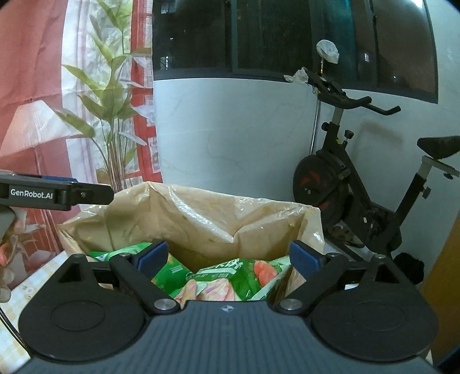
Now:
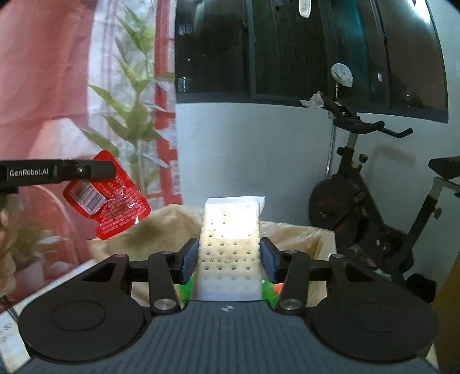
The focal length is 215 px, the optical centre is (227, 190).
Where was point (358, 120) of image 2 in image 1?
[343, 96]
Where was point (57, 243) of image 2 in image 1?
[35, 231]
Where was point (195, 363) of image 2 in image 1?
on the gripper
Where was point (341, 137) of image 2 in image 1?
[326, 113]
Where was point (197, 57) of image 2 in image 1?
[178, 34]
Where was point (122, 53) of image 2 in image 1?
[97, 30]
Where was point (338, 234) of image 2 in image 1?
[323, 211]
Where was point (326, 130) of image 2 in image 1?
[310, 106]
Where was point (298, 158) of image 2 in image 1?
[282, 133]
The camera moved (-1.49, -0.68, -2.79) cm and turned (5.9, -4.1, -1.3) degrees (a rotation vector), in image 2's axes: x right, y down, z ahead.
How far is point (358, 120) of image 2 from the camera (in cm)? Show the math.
Same point in image 1: (343, 96)
Lens distortion: too large to triangulate
Estimated depth ≈ 97.3 cm
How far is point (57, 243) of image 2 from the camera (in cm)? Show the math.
Same point in image 1: (35, 231)
Lens distortion: too large to triangulate
Estimated depth ≈ 46.7 cm
